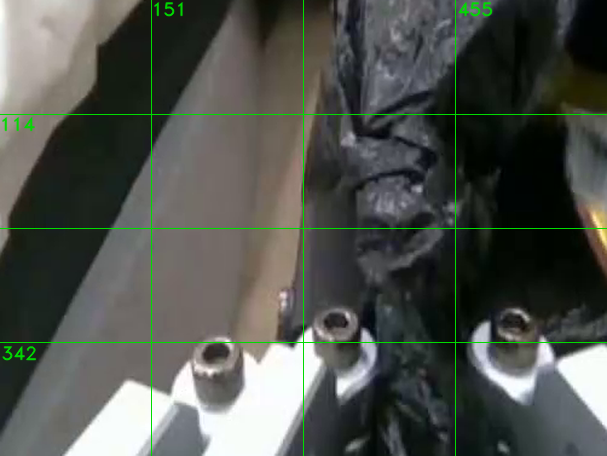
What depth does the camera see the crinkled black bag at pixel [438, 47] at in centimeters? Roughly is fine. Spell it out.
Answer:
eleven centimetres
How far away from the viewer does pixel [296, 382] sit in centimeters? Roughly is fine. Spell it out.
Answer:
nine centimetres
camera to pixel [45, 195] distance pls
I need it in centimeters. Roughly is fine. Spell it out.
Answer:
fifty centimetres
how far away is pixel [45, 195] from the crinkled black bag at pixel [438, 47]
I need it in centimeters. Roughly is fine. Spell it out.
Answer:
forty-five centimetres
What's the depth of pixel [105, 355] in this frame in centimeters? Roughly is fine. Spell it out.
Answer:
fifty-one centimetres
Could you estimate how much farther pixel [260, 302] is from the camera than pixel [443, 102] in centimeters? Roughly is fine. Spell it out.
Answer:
sixty-three centimetres
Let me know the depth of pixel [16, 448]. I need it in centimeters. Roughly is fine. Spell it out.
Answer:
forty-four centimetres
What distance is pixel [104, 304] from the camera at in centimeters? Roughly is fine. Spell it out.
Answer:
fifty-two centimetres
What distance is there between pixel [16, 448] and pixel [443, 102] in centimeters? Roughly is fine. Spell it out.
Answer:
forty-two centimetres
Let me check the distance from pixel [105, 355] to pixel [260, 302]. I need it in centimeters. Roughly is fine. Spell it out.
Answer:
twenty-five centimetres
